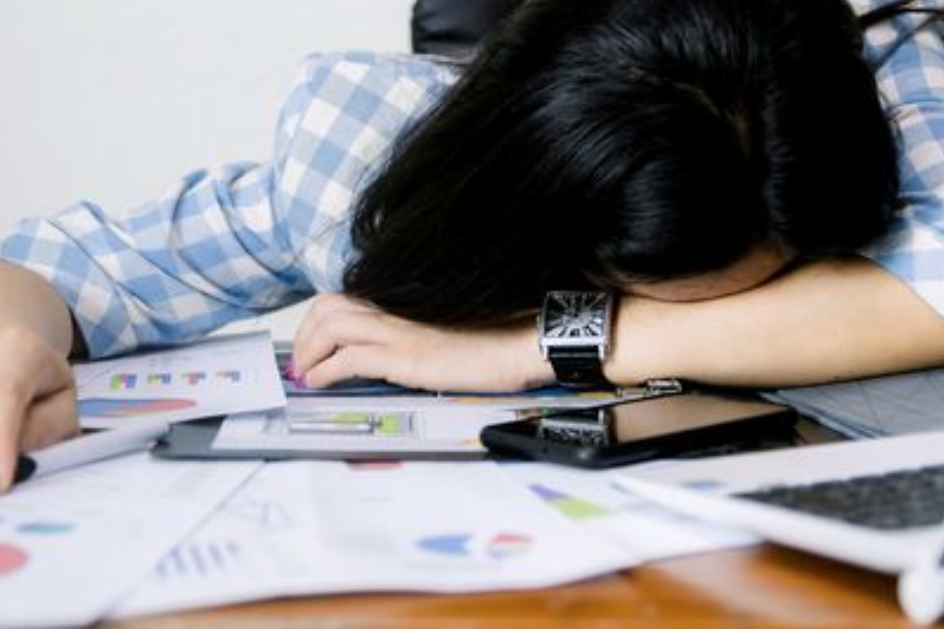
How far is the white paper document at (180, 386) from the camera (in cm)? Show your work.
Edge pixels: (76, 395), (279, 370)
Real span parallel to the image plane ≈ 13.8 cm
Span in pixels = sqrt((279 - 76)^2 + (395 - 370)^2) = 205 px
Focal length ≈ 1280 px
Distance = focal length * real span / span in pixels = 1280 * 13.8 / 205 = 86.2 cm
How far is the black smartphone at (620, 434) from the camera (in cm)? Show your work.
Edge pixels: (492, 454), (794, 410)
Real span parallel to the image plane ≈ 16.8 cm
Span in pixels = sqrt((794 - 492)^2 + (454 - 410)^2) = 305 px
Distance = focal length * real span / span in pixels = 1280 * 16.8 / 305 = 70.5 cm
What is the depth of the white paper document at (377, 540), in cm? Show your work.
Edge pixels: (125, 598), (635, 562)
Real span parallel to the image plane ≈ 20.5 cm
Span in pixels = sqrt((635 - 125)^2 + (598 - 562)^2) = 511 px
Distance = focal length * real span / span in pixels = 1280 * 20.5 / 511 = 51.4 cm
